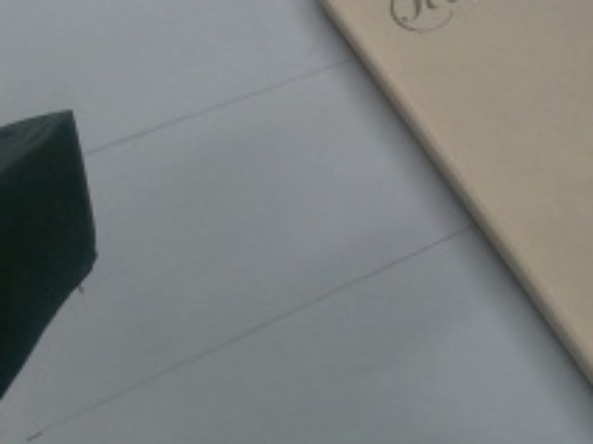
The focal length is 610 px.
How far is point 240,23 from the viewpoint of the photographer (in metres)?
0.26

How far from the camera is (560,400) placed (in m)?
0.19

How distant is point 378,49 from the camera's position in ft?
0.83

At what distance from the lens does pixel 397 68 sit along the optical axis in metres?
0.25

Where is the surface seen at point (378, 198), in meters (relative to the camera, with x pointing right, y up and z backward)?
(0.030, 0.009, -0.222)

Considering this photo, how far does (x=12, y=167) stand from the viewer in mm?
76

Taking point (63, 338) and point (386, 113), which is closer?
point (63, 338)

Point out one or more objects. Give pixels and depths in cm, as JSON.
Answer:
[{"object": "tray", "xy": [512, 139], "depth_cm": 23.3}]

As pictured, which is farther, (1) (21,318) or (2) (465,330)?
(2) (465,330)

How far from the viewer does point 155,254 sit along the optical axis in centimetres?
21.0

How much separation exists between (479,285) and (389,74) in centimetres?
9.5

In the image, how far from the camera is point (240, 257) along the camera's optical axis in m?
0.21

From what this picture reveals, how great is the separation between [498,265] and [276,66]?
0.12 m

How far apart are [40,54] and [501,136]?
18.8 centimetres

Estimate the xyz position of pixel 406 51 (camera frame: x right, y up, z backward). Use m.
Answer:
(0.047, 0.072, -0.254)

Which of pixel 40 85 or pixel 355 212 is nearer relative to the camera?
pixel 355 212

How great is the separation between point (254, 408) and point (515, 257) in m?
0.10

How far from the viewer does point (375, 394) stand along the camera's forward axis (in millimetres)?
189
